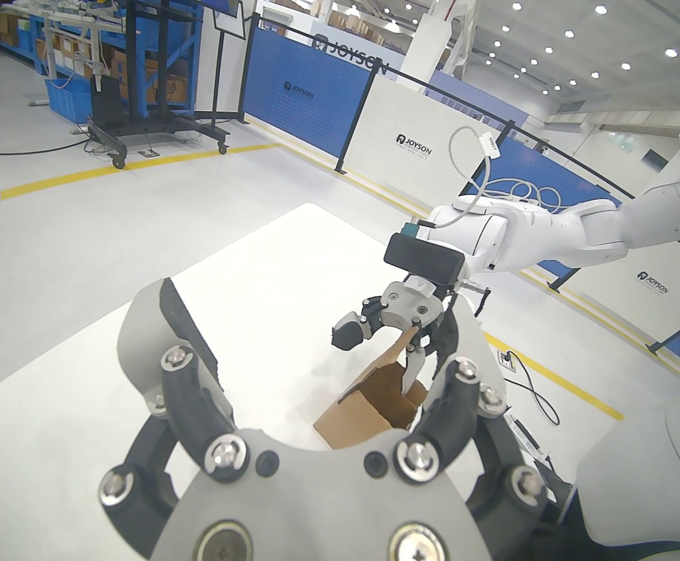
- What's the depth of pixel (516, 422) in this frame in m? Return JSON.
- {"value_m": 1.17}
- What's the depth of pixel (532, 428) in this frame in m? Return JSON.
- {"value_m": 1.27}
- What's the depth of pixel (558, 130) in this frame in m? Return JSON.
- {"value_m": 4.19}
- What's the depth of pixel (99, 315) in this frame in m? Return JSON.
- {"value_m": 0.93}
